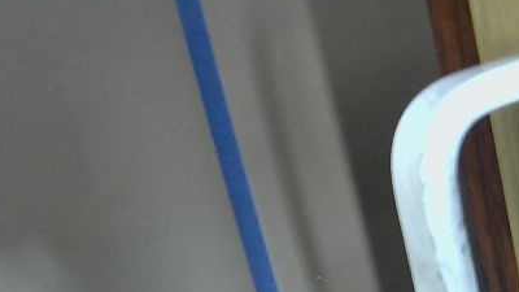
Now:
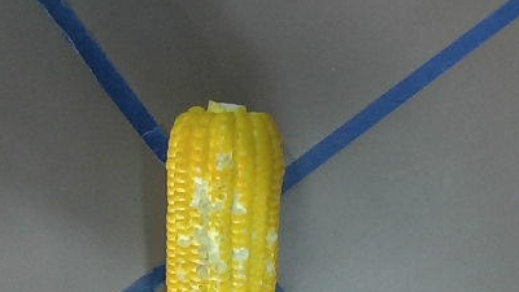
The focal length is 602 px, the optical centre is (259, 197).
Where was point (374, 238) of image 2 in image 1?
out of view
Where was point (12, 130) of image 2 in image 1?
out of view
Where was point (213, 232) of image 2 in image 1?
out of view
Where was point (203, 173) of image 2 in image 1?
out of view
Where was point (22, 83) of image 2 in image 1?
out of view
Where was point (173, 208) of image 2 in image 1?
out of view
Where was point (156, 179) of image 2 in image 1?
out of view
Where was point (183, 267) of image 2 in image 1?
out of view
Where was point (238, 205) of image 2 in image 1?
out of view
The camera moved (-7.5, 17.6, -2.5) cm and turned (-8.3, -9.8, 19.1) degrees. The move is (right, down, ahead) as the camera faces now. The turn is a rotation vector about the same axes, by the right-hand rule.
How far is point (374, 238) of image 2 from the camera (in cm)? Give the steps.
In image 1: out of view, so can't triangulate
Depth by eye ≈ 31.2 cm
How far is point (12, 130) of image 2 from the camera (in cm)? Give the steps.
In image 1: out of view, so can't triangulate
Depth by eye ≈ 26.8 cm
